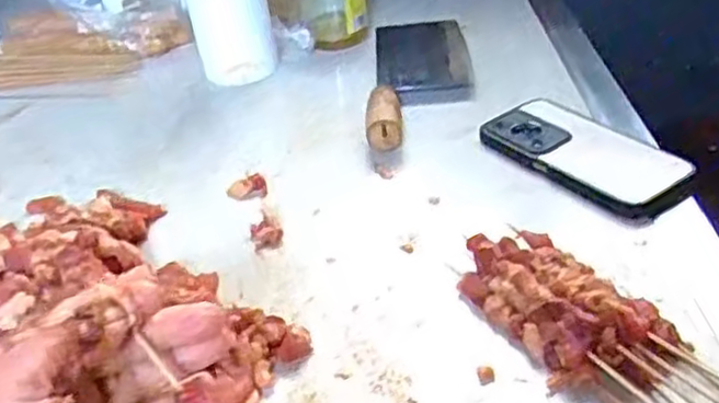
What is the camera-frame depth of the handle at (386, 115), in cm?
68.3
